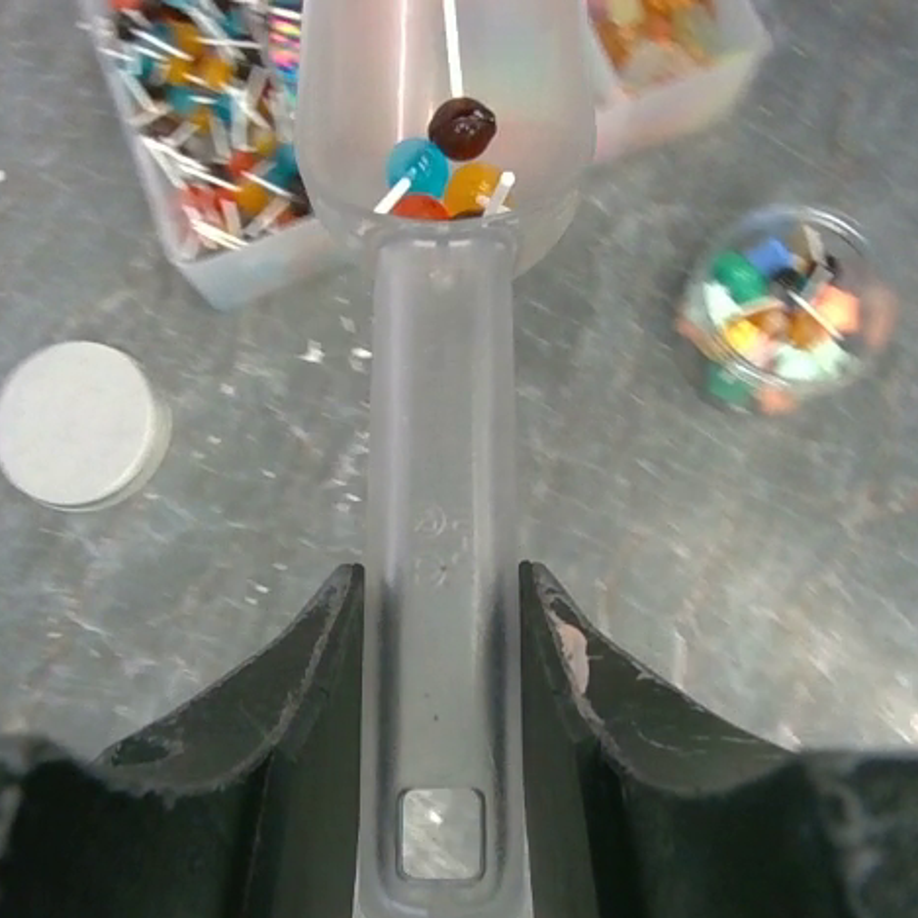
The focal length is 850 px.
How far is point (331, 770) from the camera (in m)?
0.087
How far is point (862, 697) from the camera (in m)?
0.383
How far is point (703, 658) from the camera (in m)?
0.390
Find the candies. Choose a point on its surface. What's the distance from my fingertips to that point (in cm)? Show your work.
Where the fingertips would meet: pixel (442, 578), depth ≈ 14.9 cm
Candies: pixel (457, 147), depth ≈ 17.8 cm
Ahead = object depth - fingertip depth = 17.8 - 14.9 = 2.9 cm
Right of the fingertips ≈ 0.3 cm
Down from the fingertips ≈ -8.7 cm
Straight-line distance = √(ahead² + right² + down²) = √(2.9² + 0.3² + (-8.7)²) = 9.2 cm
